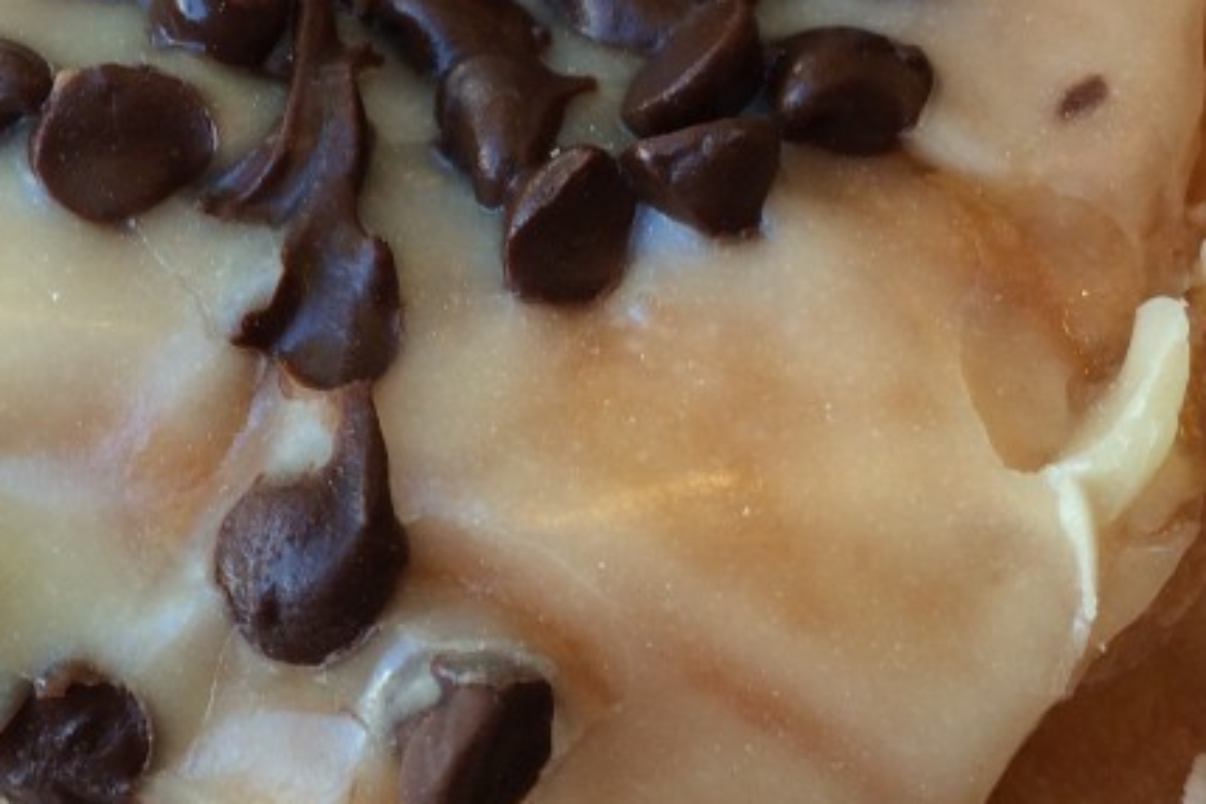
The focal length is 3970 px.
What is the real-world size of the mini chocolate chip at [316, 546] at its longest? close to 0.012 meters
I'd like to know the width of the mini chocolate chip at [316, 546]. Around 0.008 meters across.
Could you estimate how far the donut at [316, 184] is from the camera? Its depth is about 0.178 meters.
